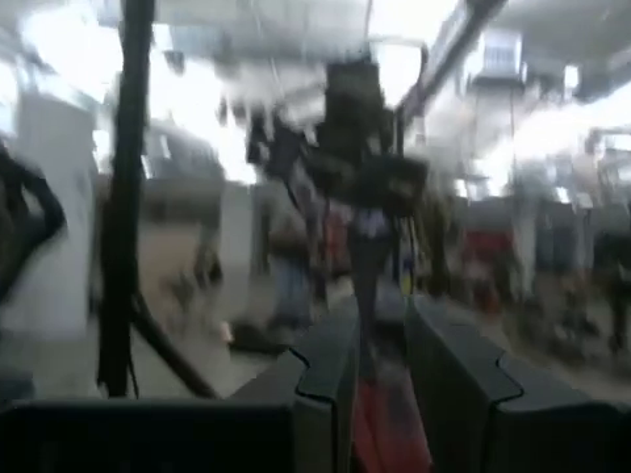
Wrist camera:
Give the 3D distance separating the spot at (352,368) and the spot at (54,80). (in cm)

460.2 centimeters

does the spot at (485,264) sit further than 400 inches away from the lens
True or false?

False

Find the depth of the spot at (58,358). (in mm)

3767 millimeters

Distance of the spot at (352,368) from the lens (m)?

0.080 meters

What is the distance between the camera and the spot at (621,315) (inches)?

162.8 inches

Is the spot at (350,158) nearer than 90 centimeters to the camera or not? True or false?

True

